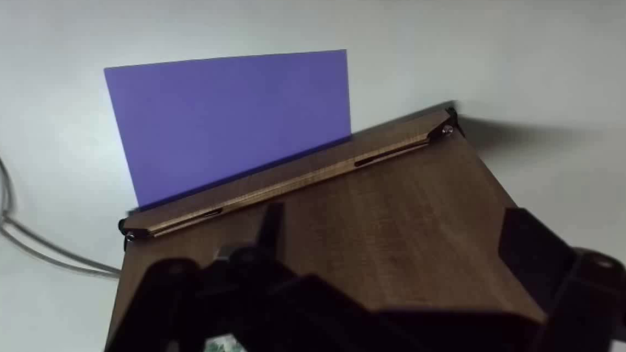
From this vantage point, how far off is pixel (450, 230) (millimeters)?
~358 millimeters.
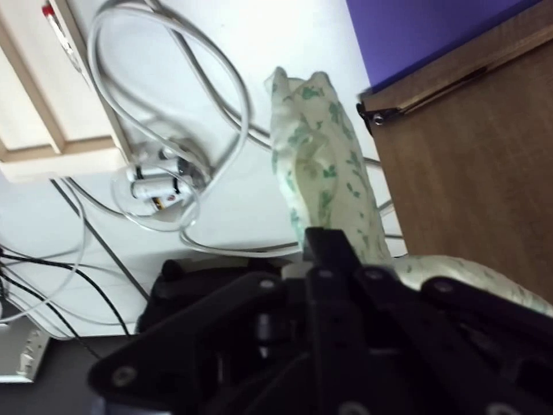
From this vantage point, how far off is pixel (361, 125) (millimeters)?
~519 millimeters.
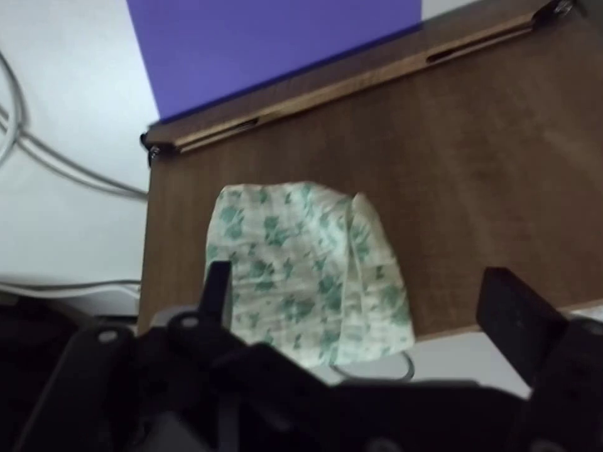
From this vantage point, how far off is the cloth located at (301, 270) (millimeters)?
~329 millimeters.
